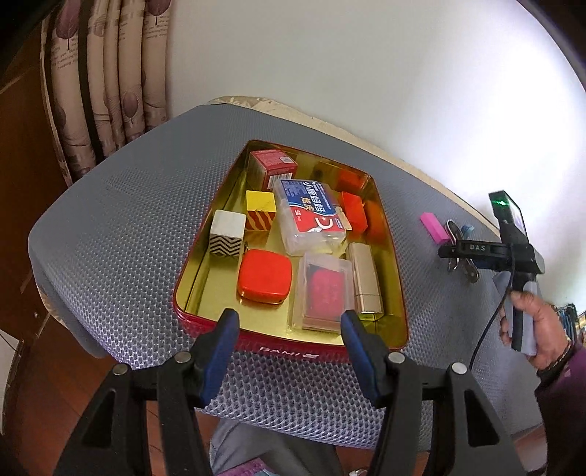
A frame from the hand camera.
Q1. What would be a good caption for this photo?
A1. A shiny open tray full of colourful odds and ends.

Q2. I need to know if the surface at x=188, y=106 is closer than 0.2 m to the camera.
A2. no

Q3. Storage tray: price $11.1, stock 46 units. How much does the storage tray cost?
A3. $11.1

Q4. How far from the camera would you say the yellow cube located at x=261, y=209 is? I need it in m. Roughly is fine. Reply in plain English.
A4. The depth is 0.23 m.

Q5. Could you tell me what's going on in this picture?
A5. An open container with a gold-coloured inside holds an assortment of small boxes and blocks, while a hand at the right holds a black device near a few other small items.

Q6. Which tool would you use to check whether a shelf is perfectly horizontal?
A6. A spirit level

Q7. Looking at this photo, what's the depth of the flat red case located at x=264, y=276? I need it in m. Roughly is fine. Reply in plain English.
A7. 0.21 m, roughly.

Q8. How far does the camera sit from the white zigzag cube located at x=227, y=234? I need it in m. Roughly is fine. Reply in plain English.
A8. Close to 0.20 m.

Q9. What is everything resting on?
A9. A grey speckled surface

